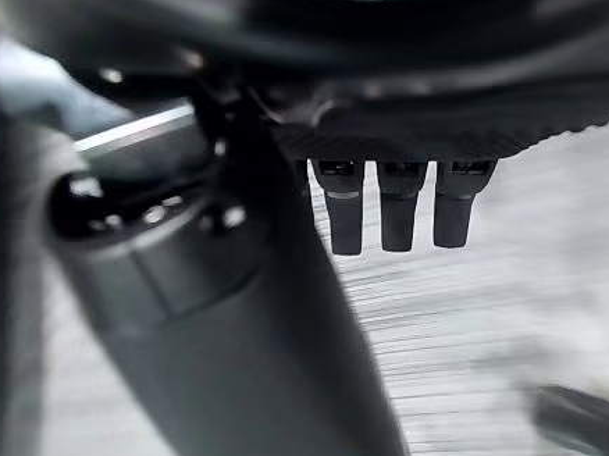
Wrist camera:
1. Please report the distance between the lens and the point at (321,437).
7.8 cm
2. How far back from the lens is the point at (312,135)?
7.0 cm
3. What's the as-the-crow-flies distance from the point at (312,135) to the point at (306,399)?
4.6 cm
